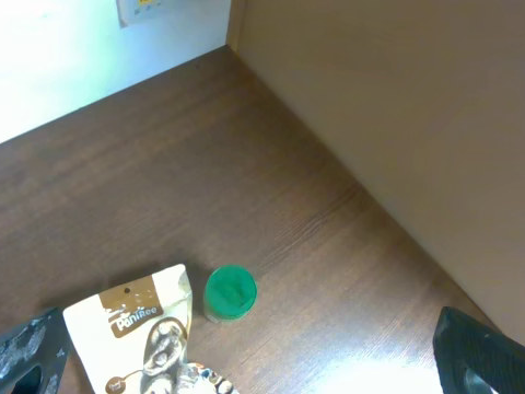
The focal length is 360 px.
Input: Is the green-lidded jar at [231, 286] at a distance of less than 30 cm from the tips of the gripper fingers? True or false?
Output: false
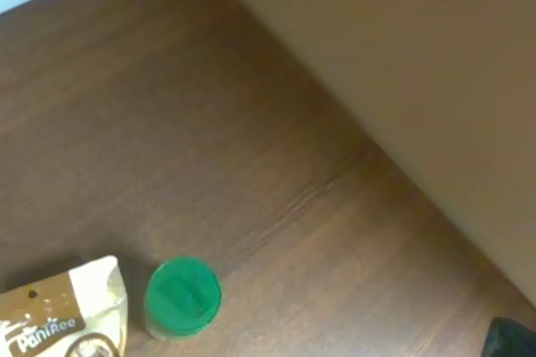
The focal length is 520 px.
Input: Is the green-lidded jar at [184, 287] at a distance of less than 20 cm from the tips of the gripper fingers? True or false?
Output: false
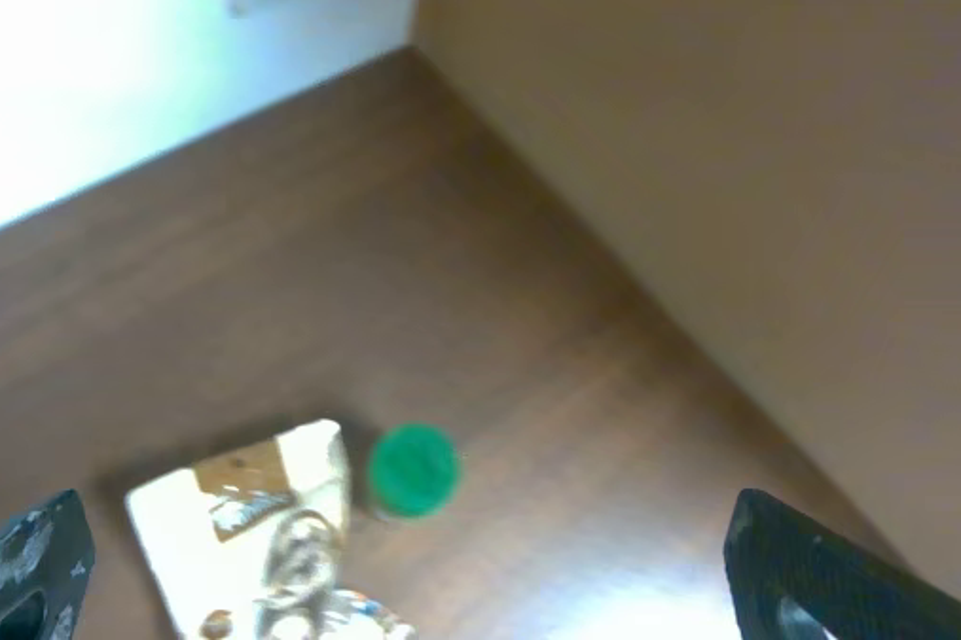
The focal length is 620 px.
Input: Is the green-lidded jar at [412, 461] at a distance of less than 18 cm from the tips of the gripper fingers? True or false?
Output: false
